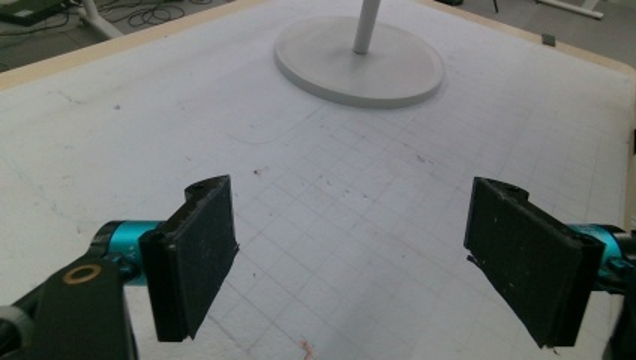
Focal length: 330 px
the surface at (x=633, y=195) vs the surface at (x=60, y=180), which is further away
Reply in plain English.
I think the surface at (x=633, y=195).
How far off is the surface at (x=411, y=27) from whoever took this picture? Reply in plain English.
Roughly 49.8 cm.
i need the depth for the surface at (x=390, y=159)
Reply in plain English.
Around 28.9 cm.
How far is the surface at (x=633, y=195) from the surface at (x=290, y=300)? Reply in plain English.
~32.7 cm
